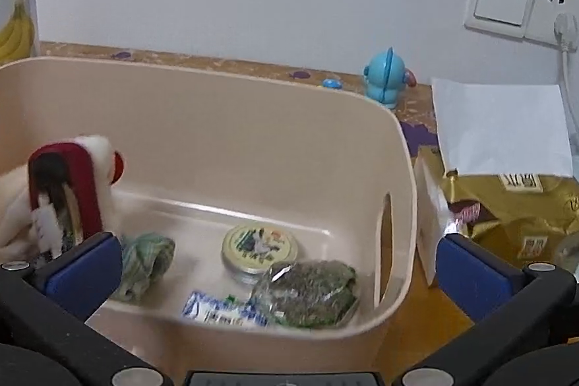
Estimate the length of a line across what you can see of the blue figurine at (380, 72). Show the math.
Real span ~ 5.5 cm
Edge pixels: (366, 65), (406, 87)
Apparent span = sqrt((406 - 366)**2 + (87 - 65)**2) = 46 px
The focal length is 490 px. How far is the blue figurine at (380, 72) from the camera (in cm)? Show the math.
Distance = focal length * real span / apparent span = 490 * 5.5 / 46 = 58.6 cm
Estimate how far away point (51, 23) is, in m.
0.689
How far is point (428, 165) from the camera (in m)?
0.369
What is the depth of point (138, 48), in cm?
69.1
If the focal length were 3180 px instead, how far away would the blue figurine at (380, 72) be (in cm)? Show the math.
Distance = focal length * real span / apparent span = 3180 * 5.5 / 46 = 380.2 cm
